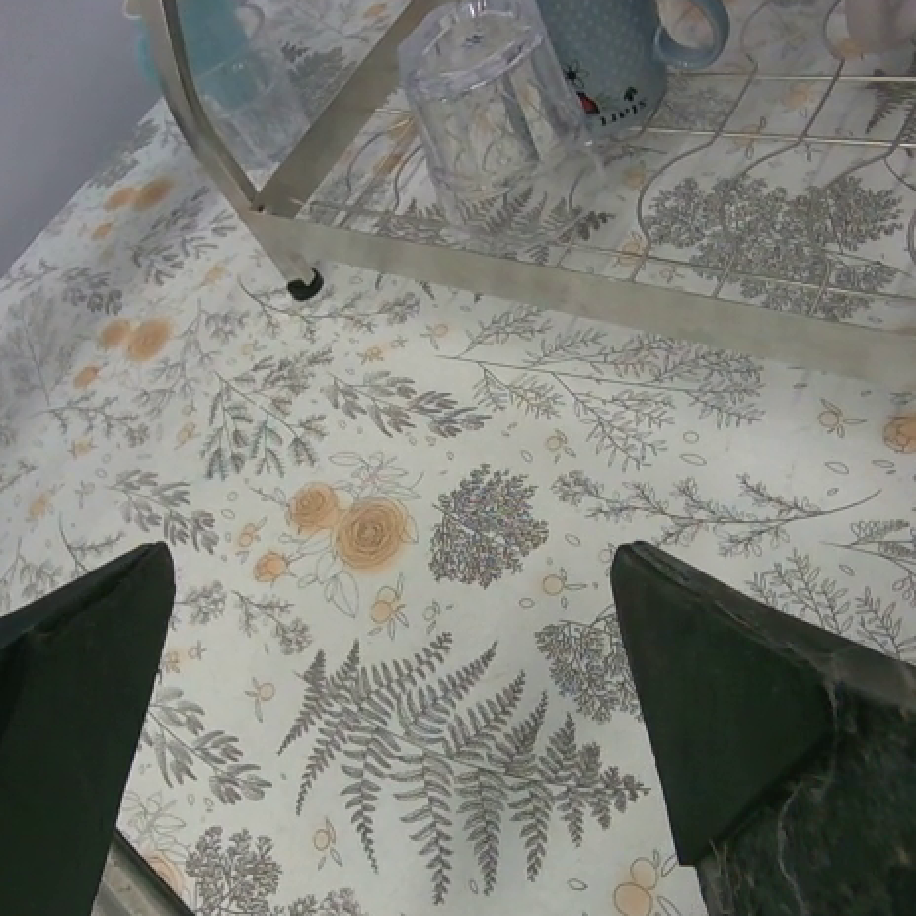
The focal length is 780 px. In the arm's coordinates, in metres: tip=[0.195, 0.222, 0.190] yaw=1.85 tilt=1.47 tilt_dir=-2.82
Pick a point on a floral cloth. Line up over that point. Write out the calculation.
Floral cloth: pixel (393, 474)
Where the gripper would land: (597, 762)
Gap right in the picture ≈ -0.083 m
Gap up in the picture ≈ 0.150 m
Picture right, in the arm's axes = (cos(yaw), sin(yaw)) = (cos(1.85), sin(1.85)) = (-0.276, 0.961)
Picture up, in the arm's axes = (-sin(yaw), cos(yaw)) = (-0.961, -0.276)
Move = gap right * picture right + gap up * picture up = -0.083 * (-0.276, 0.961) + 0.150 * (-0.961, -0.276) = (-0.121, -0.121) m
Target = tip + move = (0.195, 0.222) + (-0.121, -0.121) = (0.074, 0.101) m
Distance to move = sqrt((-0.121)^2 + (-0.121)^2) = 0.171 m
Lined up before the move (within 0.02 m)? 0.171 >= 0.02, so no
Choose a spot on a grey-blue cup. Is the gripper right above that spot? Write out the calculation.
Grey-blue cup: pixel (616, 50)
Where the gripper would land: (597, 762)
Gap right in the picture ≈ 0.072 m
Gap up in the picture ≈ 0.298 m
Picture right, in the arm's axes = (cos(yaw), sin(yaw)) = (cos(1.85), sin(1.85)) = (-0.276, 0.961)
Picture up, in the arm's axes = (-sin(yaw), cos(yaw)) = (-0.961, -0.276)
Move = gap right * picture right + gap up * picture up = 0.072 * (-0.276, 0.961) + 0.298 * (-0.961, -0.276) = (-0.306, -0.013) m
Target = tip + move = (0.195, 0.222) + (-0.306, -0.013) = (-0.111, 0.209) m
Distance to move = sqrt((-0.306)^2 + (-0.013)^2) = 0.306 m
Lined up (within 0.02 m)? 0.306 >= 0.02, so no
